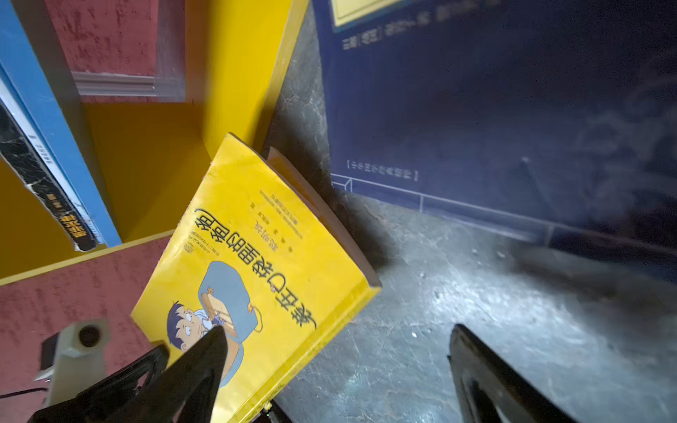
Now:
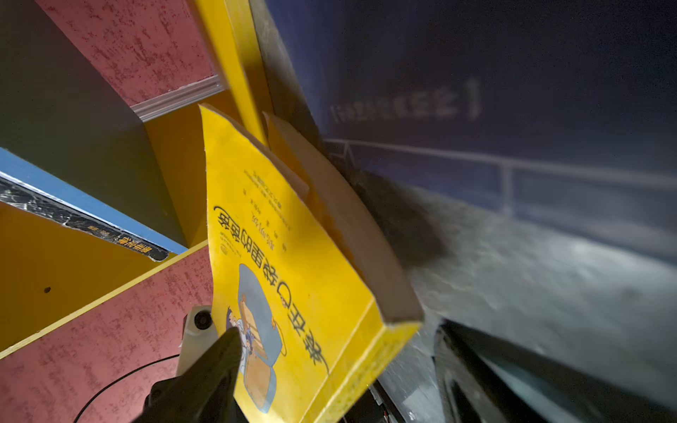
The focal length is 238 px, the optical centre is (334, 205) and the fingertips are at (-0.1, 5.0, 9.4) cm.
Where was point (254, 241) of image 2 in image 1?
[248, 243]
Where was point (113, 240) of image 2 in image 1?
[58, 215]
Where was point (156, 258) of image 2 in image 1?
[82, 247]
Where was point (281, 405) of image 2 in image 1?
[245, 375]
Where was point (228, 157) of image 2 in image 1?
[241, 177]
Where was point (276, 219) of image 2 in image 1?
[287, 230]
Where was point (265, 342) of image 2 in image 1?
[237, 324]
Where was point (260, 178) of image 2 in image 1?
[278, 200]
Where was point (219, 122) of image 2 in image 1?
[244, 150]
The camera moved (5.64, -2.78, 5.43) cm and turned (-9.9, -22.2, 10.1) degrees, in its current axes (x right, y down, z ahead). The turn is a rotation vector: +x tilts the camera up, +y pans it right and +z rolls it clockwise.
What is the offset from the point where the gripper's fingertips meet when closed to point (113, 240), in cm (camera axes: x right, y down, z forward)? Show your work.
In image 1: (58, 215)
Lens distortion: small
Corrected for the turn = (58, 215) rotated by (9.9, 22.2, -10.1) degrees = (214, 205)
Shift in x = 214 - 113 = 101 px
Pixels from centre = 214 - 334 = -120 px
Depth = (focal length × move right - pixels from centre × move ahead) / shift = (238 × 5.64 - (-120) × 5.43) / 101 = (1342.32 - (-651.6)) / 101 = 1993.92 / 101 = 19.7 cm
Right of the camera ≈ -18.3 cm
Down from the camera ≈ 2.7 cm
Offset = (right, down, depth) - fingertips = (-18.3, 2.7, 19.7) - (-0.1, 5.0, 9.4) = (-18.2, -2.3, 10.3) cm
Would the fingertips close on that exact spot? no
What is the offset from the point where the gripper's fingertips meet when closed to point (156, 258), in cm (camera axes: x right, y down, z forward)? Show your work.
In image 1: (82, 247)
Lens distortion: small
Corrected for the turn = (82, 247) rotated by (9.9, 22.2, -10.1) degrees = (233, 226)
Shift in x = 233 - 156 = 77 px
Pixels from centre = 233 - 334 = -101 px
Depth = (focal length × move right - pixels from centre × move ahead) / shift = (238 × 5.64 - (-101) × 5.43) / 77 = (1342.32 - (-548.43)) / 77 = 1890.75 / 77 = 24.6 cm
Right of the camera ≈ -18.4 cm
Down from the camera ≈ 5.1 cm
Offset = (right, down, depth) - fingertips = (-18.4, 5.1, 24.6) - (-0.1, 5.0, 9.4) = (-18.3, 0.1, 15.2) cm
Would the fingertips close on that exact spot? no
